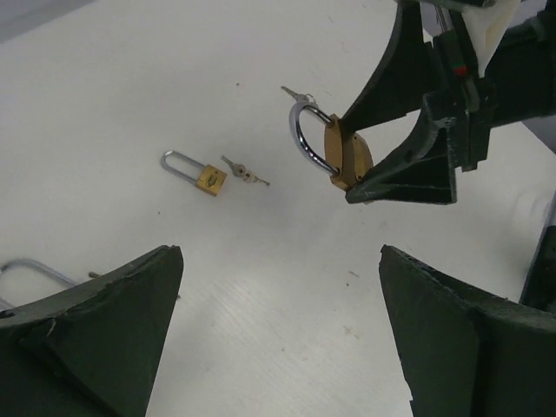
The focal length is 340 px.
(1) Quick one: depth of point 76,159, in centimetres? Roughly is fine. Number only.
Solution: 35
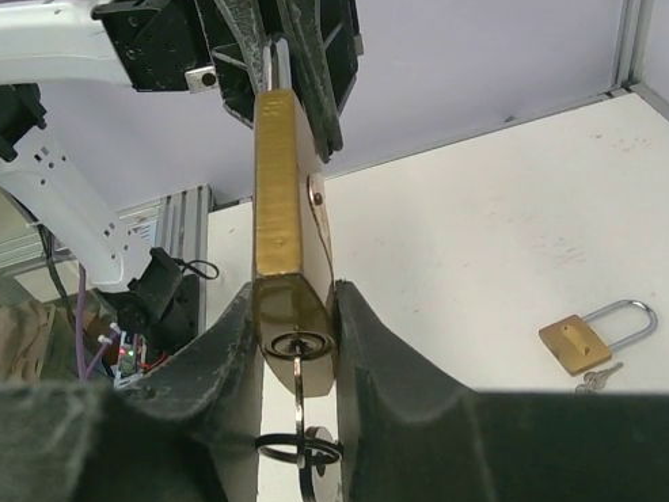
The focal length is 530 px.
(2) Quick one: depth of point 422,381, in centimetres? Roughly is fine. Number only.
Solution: 8
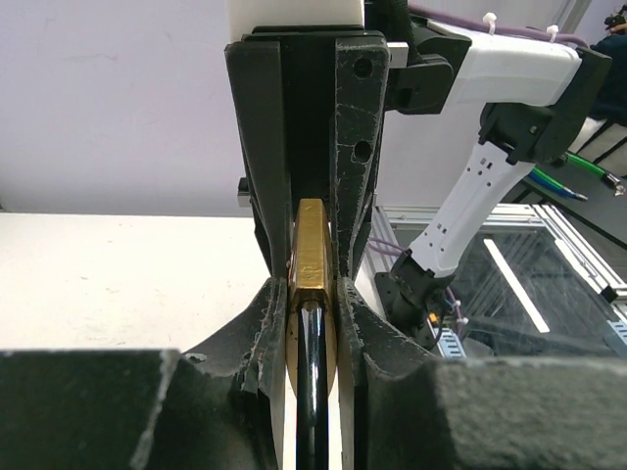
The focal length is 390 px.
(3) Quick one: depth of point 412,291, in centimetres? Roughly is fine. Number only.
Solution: 58
